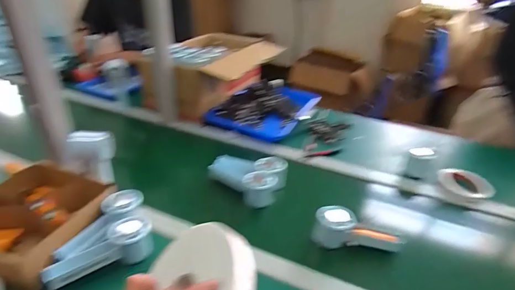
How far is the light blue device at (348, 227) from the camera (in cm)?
58.8
